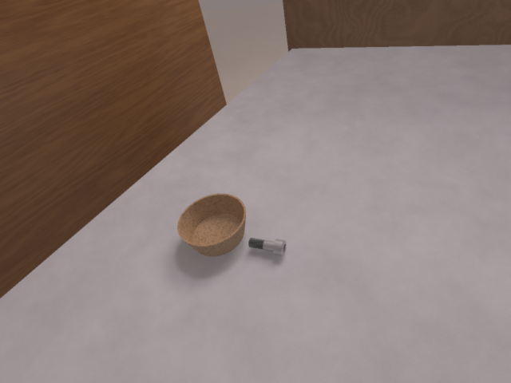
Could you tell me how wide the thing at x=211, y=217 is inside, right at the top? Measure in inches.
2.7
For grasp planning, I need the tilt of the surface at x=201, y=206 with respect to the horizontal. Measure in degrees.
75
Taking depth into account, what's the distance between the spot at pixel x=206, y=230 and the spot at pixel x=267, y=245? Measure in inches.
3.1
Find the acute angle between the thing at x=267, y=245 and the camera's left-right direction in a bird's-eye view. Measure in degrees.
20
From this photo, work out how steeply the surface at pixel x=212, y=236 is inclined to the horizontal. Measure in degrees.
0
